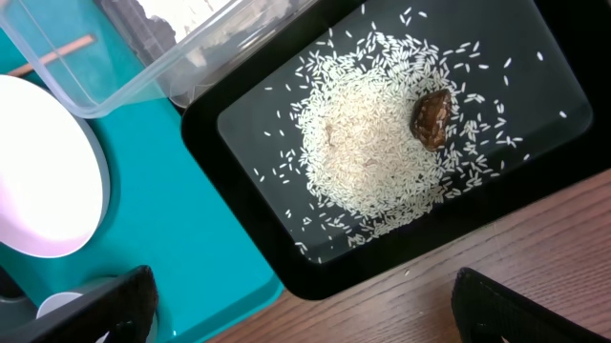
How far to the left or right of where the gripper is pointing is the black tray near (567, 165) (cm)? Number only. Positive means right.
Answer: 18.2
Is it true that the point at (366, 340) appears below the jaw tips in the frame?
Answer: yes
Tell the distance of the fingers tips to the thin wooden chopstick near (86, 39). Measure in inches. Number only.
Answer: 9.2
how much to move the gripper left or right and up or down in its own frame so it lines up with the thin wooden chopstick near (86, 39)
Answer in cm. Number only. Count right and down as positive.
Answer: [-15.4, -6.5]
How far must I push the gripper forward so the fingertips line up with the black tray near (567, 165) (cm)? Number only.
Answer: 12.4
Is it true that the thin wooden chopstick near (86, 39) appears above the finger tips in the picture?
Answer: yes
